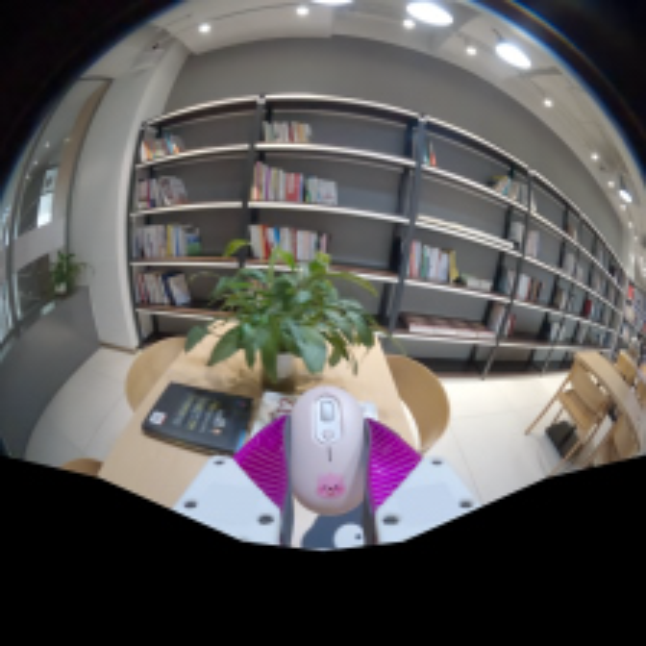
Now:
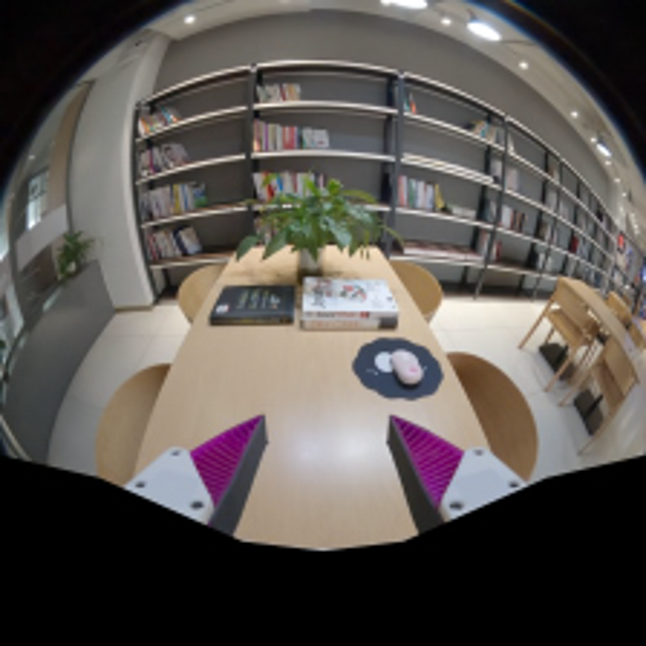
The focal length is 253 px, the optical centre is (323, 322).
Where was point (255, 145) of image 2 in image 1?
[254, 193]
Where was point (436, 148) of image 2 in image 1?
[454, 209]
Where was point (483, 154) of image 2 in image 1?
[503, 215]
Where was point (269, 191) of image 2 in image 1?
[265, 248]
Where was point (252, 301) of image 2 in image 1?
[193, 416]
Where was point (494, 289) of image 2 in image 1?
[503, 365]
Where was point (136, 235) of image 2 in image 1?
[126, 272]
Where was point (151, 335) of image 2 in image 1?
hidden
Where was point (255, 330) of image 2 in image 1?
[189, 458]
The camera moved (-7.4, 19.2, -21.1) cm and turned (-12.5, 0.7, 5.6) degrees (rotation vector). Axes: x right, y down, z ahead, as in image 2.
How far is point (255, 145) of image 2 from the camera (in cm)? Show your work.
Match in image 1: (254, 193)
Lens distortion: too large to triangulate
Depth by eye ≈ 152.2 cm
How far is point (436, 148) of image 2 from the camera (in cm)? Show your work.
Match in image 1: (454, 209)
Lens distortion: too large to triangulate
Depth by eye ≈ 174.2 cm
